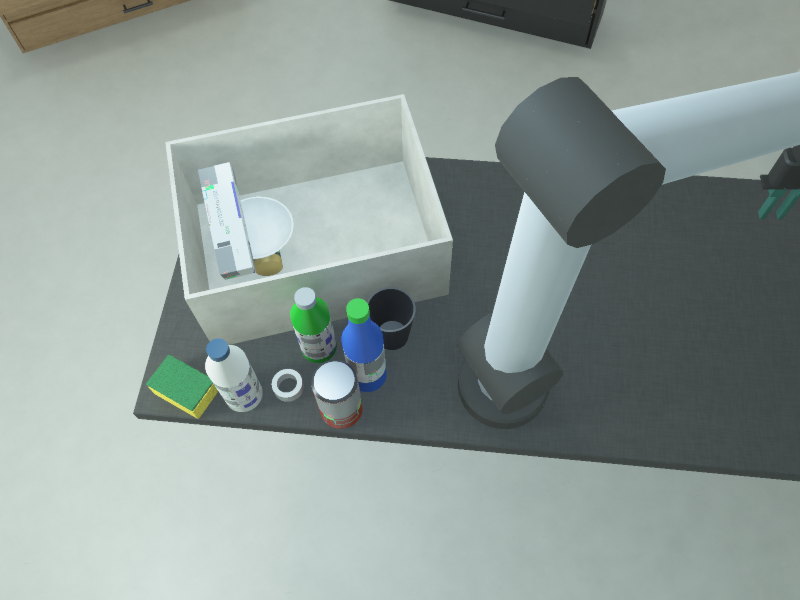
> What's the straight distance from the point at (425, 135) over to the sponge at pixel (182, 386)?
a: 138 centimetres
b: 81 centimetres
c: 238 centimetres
a
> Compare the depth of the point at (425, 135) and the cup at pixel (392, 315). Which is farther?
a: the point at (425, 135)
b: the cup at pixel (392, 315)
a
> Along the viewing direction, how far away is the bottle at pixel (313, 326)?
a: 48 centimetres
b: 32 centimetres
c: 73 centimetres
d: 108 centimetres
d
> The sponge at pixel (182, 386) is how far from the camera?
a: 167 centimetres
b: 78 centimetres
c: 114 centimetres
c
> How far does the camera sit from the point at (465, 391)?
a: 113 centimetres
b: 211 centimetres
a
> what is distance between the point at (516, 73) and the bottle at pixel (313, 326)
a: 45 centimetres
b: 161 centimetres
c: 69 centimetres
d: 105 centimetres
b
